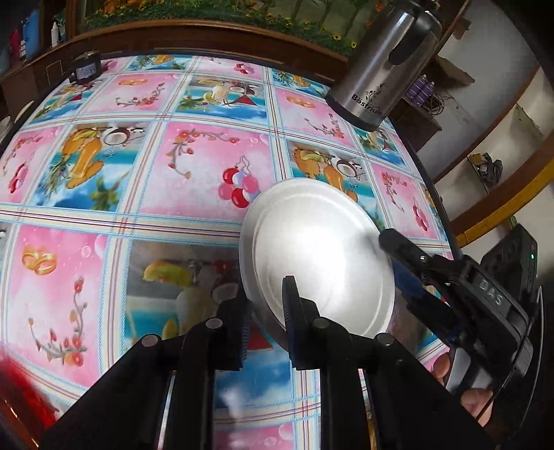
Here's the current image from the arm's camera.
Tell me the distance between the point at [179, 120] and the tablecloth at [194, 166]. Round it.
8 centimetres
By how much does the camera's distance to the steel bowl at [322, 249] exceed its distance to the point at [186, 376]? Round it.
12 centimetres
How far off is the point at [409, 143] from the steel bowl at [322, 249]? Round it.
45 centimetres
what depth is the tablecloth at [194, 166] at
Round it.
19 centimetres
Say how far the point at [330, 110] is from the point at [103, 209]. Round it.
39 centimetres
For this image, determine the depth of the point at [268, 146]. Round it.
24 centimetres
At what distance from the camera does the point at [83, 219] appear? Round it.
13 centimetres
